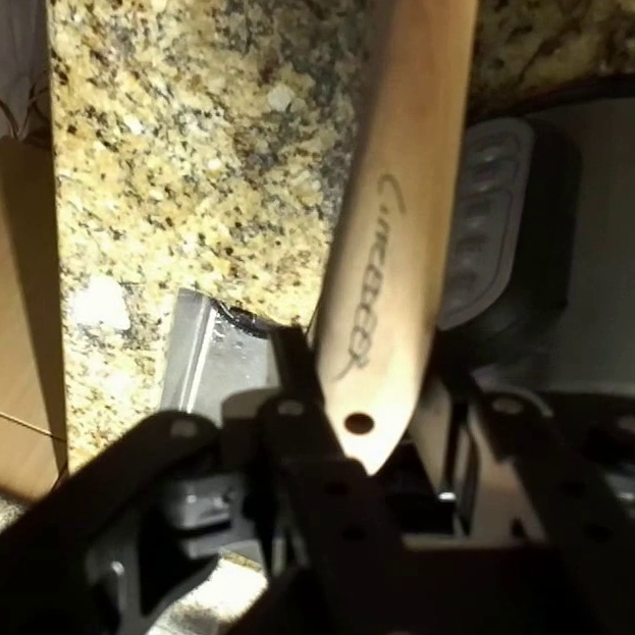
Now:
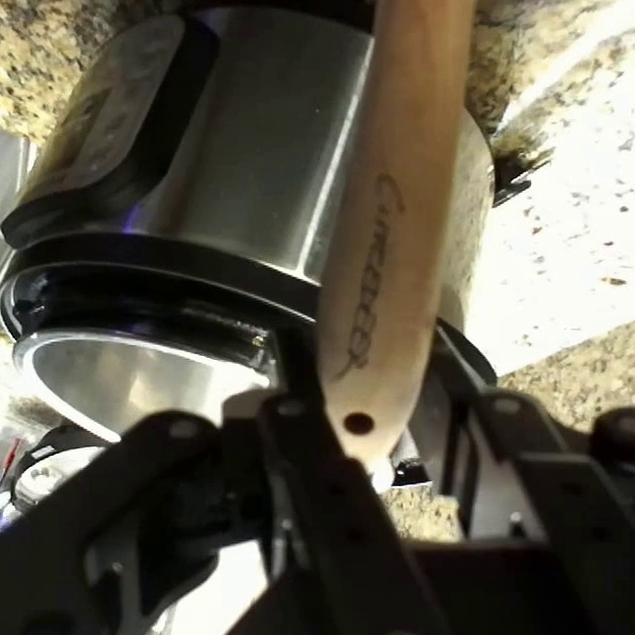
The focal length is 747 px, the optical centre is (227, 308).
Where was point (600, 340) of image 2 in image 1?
out of view
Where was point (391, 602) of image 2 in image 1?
on the gripper
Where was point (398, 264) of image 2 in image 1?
moved
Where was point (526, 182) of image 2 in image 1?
out of view
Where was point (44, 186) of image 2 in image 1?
hidden
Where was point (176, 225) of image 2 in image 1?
[610, 376]
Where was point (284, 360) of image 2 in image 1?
on the gripper
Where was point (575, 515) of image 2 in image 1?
on the gripper
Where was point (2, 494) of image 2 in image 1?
out of view
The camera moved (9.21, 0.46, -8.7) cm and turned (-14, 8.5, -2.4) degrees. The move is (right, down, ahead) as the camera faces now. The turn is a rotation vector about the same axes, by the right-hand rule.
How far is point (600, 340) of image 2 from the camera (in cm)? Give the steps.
Match in image 1: out of view, so can't triangulate
Depth by eye ≈ 57.8 cm
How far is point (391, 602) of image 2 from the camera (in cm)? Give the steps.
Match in image 1: it moves with the camera, so can't triangulate
Depth by eye ≈ 7.6 cm
